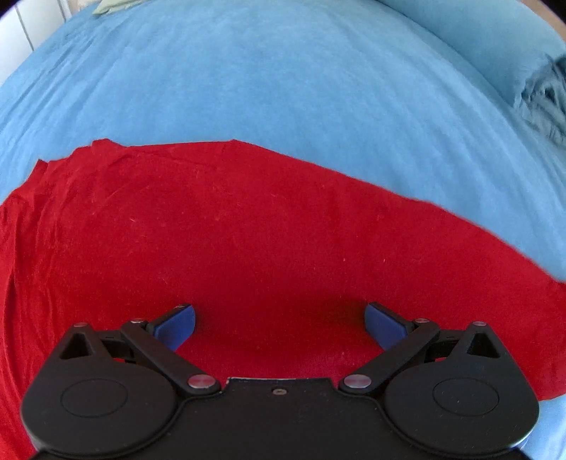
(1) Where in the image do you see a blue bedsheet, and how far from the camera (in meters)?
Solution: [283, 81], 0.197 m
